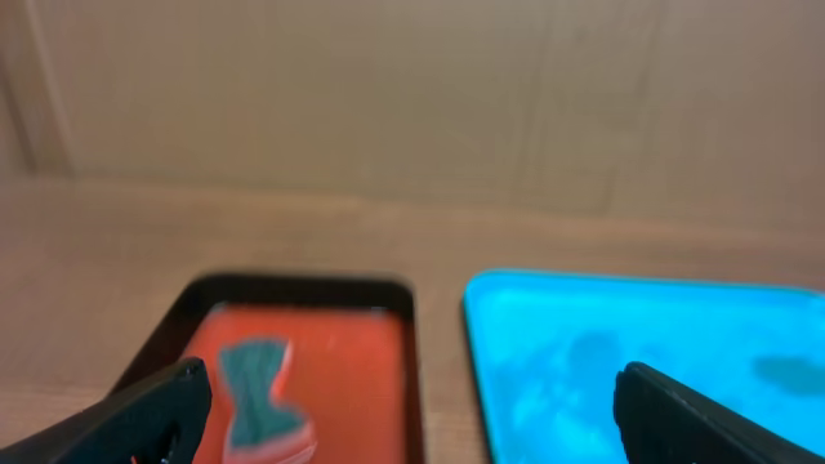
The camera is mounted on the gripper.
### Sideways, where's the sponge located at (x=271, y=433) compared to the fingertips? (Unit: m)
left: 0.081 meters

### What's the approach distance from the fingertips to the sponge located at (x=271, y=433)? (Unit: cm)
9.4 centimeters

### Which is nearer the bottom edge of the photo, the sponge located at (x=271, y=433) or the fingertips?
the sponge located at (x=271, y=433)

